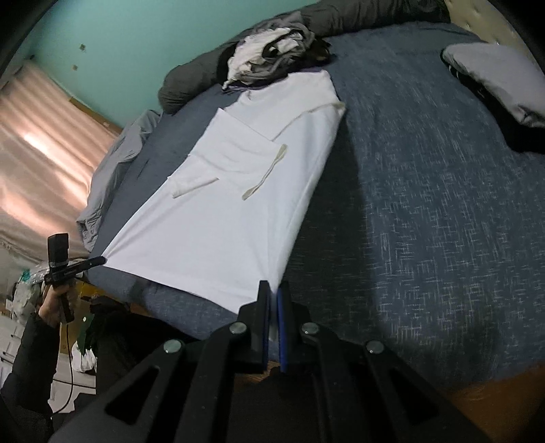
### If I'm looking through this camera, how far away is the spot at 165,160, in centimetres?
77 cm

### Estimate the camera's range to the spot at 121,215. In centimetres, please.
79 cm

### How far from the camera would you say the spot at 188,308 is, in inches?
13 in

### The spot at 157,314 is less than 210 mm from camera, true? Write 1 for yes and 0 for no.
0

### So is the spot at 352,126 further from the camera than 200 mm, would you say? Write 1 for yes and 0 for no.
1

